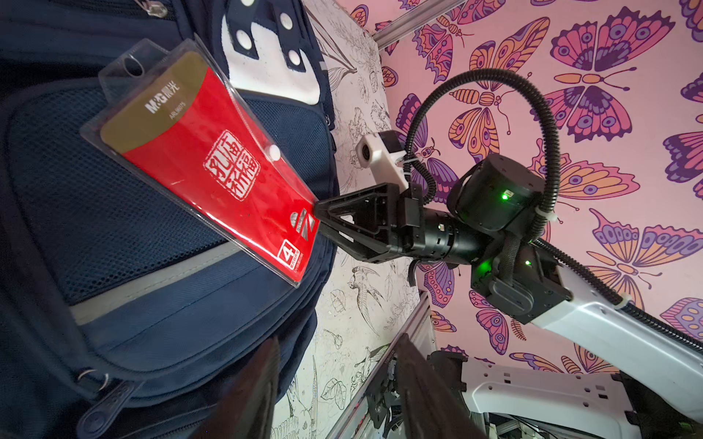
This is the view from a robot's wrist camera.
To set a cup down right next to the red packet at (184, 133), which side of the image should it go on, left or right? Left.
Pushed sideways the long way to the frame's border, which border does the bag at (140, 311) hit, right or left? Right.
